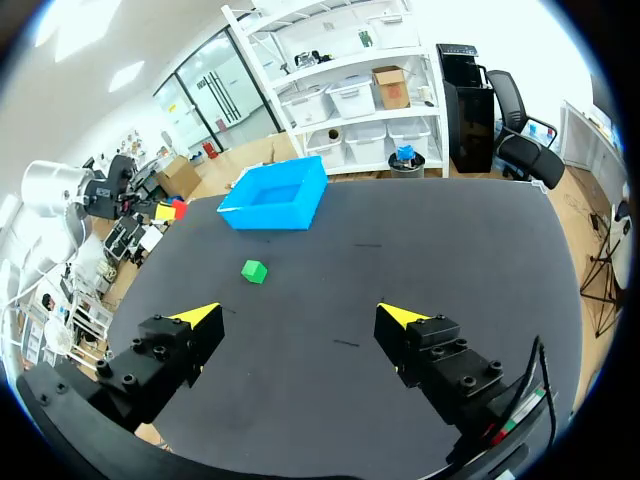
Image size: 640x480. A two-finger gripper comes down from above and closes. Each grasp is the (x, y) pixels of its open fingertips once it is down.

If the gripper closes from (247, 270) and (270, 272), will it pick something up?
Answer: Yes

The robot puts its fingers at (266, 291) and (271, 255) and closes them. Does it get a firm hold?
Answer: No

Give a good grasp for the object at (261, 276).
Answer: [[252, 293], [260, 257]]

